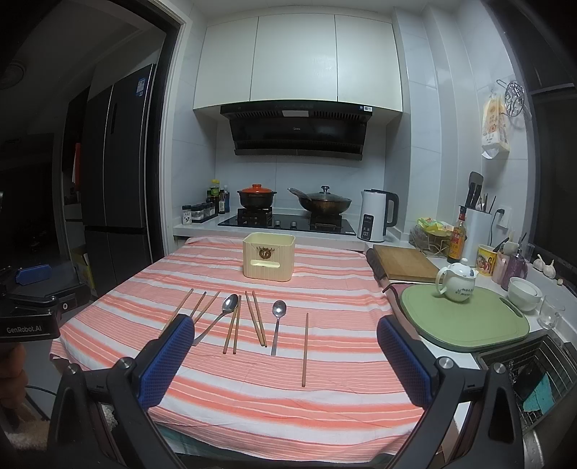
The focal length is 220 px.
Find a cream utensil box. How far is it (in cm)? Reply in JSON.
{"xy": [267, 253], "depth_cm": 69.8}
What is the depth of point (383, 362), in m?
0.372
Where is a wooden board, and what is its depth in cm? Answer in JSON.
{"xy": [407, 264], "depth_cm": 67.7}
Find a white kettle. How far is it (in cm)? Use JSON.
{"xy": [373, 223], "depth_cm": 97.3}
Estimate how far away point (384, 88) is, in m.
0.918
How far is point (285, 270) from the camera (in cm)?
71.1
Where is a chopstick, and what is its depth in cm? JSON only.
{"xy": [263, 334], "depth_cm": 46.4}
